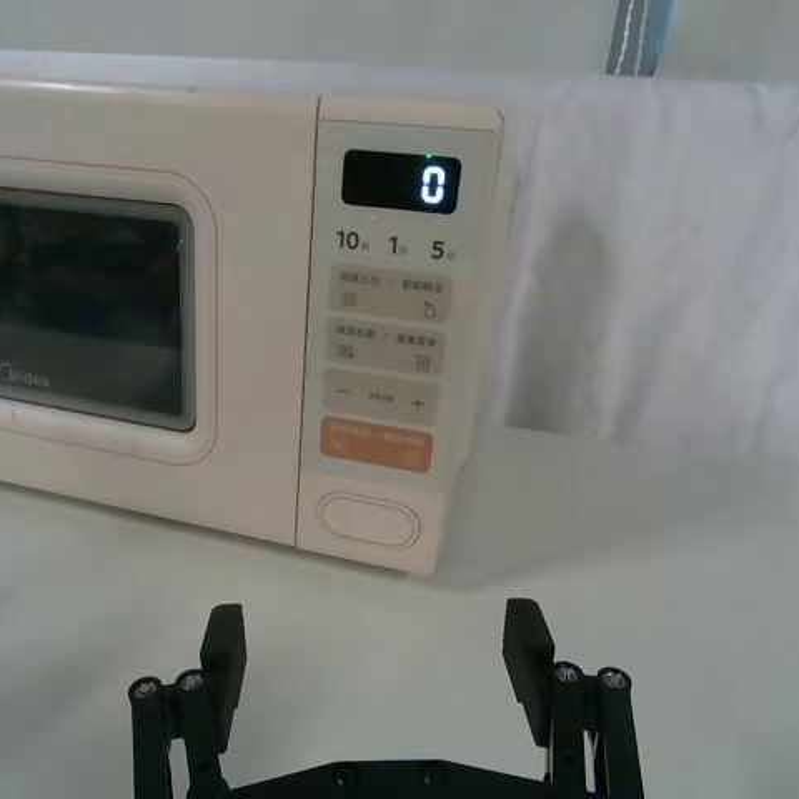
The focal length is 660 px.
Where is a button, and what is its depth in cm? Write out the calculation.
Location: (383, 523)
Edge pixels: (319, 509), (418, 529)
Size in the image = √((418 - 319)² + (529 - 509)²) = 101 px
Actual size ≈ 5.6 cm
Distance from the camera = focal length · actual size / size in the image = 660 · 5.6 / 101 = 36.6 cm
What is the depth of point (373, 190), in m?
0.296
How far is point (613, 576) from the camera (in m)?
0.398
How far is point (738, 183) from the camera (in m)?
0.562
